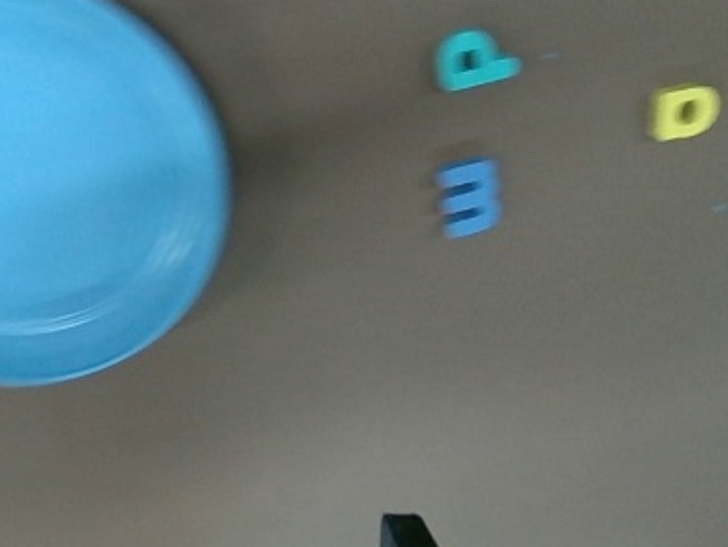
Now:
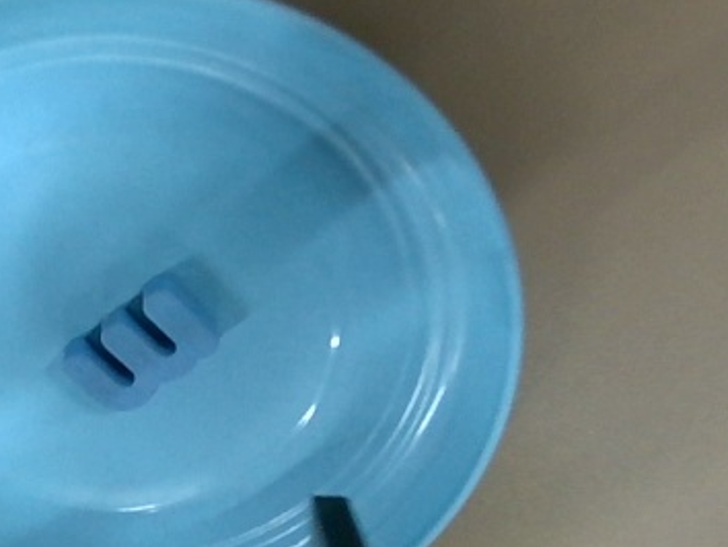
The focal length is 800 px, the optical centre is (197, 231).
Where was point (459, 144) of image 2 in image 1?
[213, 131]
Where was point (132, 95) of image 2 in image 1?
[67, 48]
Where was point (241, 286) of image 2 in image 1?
[89, 169]
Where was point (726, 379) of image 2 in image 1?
[336, 326]
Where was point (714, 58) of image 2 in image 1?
[365, 143]
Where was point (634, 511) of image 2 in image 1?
[268, 391]
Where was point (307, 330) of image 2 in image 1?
[115, 207]
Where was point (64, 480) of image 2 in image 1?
out of view
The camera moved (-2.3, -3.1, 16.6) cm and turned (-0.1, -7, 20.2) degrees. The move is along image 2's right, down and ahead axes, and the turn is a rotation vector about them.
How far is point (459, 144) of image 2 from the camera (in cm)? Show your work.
Same point in image 1: (213, 131)
Lens distortion: small
Without the rotation = (213, 131) rotated by (0.1, 7, -20.2) degrees = (273, 112)
Shift in x = 273 - 459 = -186 px
Pixels from centre = 273 - 197 = 76 px
Depth = (focal length * move right - pixels from centre * move ahead) / shift = (800 * (-2.3) - 76 * 16.6) / (-186) = (-1840 - 1261.6) / (-186) = -3101.6 / (-186) = 16.7 cm
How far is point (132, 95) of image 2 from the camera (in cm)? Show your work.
Same point in image 1: (67, 48)
Lens distortion: small
Without the rotation = (67, 48) rotated by (0.1, 7, -20.2) degrees = (110, 88)
Shift in x = 110 - 132 = -22 px
Pixels from centre = 110 - 197 = -87 px
Depth = (focal length * move right - pixels from centre * move ahead) / shift = (800 * (-2.3) - (-87) * 16.6) / (-22) = (-1840 - (-1444.2)) / (-22) = -395.8 / (-22) = 18.0 cm
